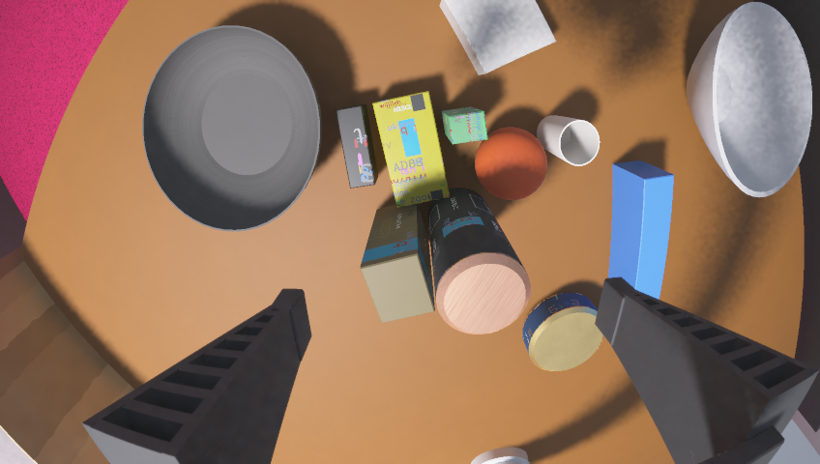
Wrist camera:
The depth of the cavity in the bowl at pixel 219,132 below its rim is 4.3 cm.
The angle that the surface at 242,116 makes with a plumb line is 90°.
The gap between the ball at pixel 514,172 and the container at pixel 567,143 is 0.5 cm.
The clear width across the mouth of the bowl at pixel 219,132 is 15.6 cm.
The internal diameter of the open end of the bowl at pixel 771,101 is 15.9 cm.
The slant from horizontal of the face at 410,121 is 0°.
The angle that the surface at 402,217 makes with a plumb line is 0°.
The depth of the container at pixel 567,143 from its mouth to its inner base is 4.9 cm.
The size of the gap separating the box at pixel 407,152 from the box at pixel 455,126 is 0.7 cm.
